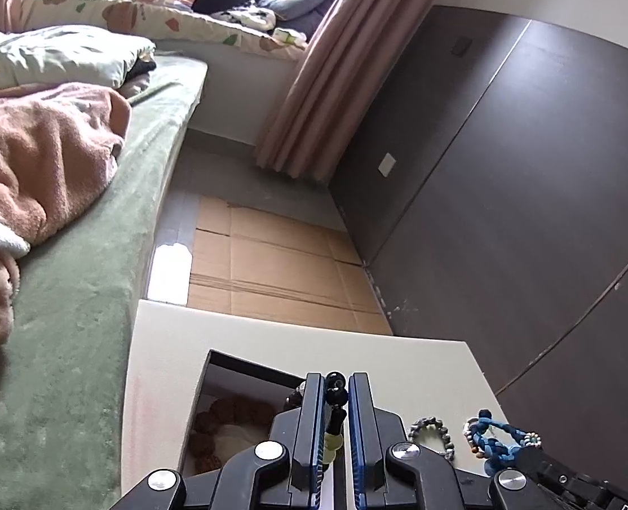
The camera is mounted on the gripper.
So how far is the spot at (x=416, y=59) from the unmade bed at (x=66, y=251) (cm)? approx. 156 centimeters
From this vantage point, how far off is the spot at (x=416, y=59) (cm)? approx. 136 centimeters
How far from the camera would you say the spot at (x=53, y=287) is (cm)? approx. 25 centimeters
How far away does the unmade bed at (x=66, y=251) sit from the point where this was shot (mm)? approx. 288 millimeters
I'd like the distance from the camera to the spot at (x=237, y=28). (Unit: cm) approx. 129 centimeters
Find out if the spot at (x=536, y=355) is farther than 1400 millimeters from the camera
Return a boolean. false
